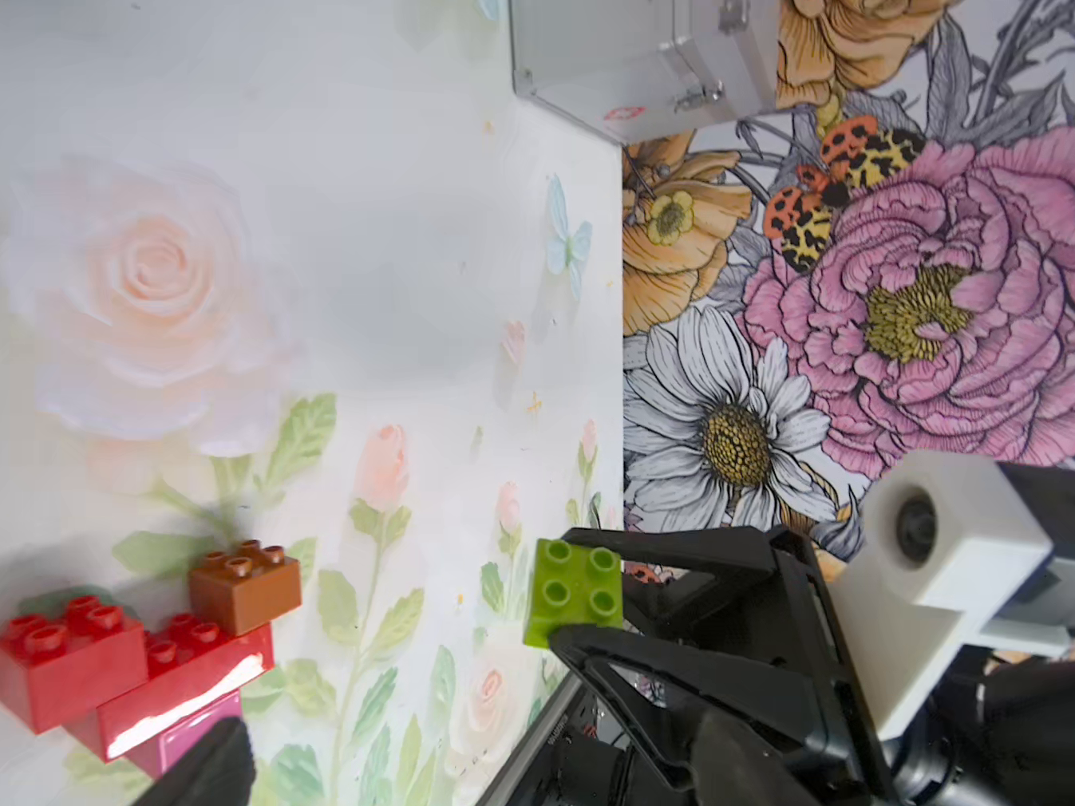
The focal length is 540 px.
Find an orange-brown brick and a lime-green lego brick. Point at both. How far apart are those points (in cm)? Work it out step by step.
Orange-brown brick: pixel (247, 584), depth ≈ 21.0 cm
Lime-green lego brick: pixel (577, 574), depth ≈ 19.8 cm
Gap across the image ≈ 12.6 cm
Depth gap = 21.0 − 19.8 = 1.2 cm
Straight-line distance = √(gap across the image² + depth gap²) = √(12.6² + 1.2²) = 12.7 cm
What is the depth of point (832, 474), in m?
0.653
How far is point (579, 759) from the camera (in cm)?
52.6
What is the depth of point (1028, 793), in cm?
18.3
